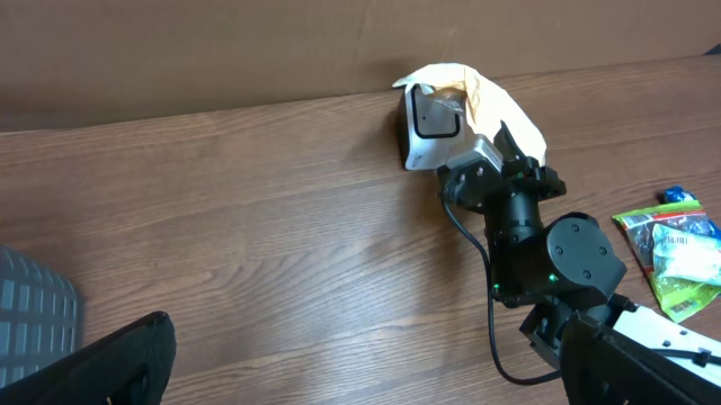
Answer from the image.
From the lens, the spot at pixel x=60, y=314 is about 39.3 cm away.
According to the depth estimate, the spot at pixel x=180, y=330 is 46.7 cm from the camera.
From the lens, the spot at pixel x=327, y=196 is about 56.3 cm away.
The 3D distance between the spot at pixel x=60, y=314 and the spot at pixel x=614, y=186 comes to 83.8 cm.
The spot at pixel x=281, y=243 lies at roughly 52.7 cm from the camera.
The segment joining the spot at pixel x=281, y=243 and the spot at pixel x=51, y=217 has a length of 31.0 cm.
